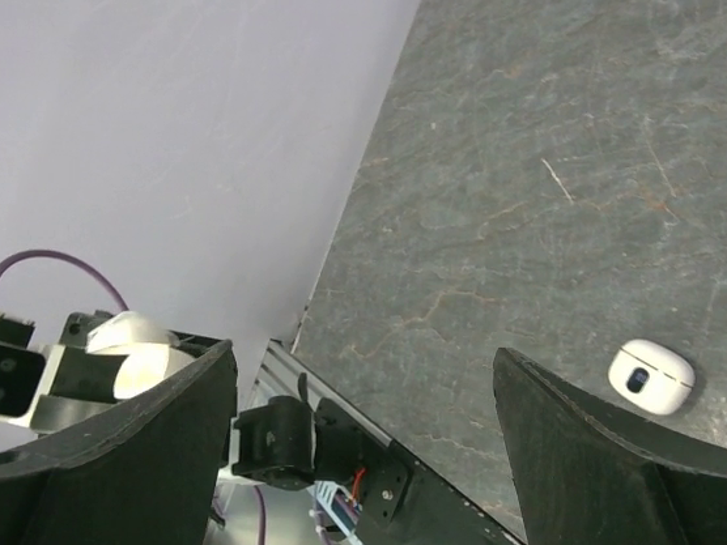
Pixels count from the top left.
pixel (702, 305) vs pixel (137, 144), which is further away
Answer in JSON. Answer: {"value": "pixel (137, 144)"}
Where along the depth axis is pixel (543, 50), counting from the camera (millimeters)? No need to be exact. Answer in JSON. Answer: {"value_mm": 559}
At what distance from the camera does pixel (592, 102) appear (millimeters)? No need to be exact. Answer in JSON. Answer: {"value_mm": 486}
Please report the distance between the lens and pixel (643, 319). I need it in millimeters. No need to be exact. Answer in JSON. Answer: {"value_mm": 388}
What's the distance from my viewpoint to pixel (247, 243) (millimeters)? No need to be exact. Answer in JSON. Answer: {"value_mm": 814}
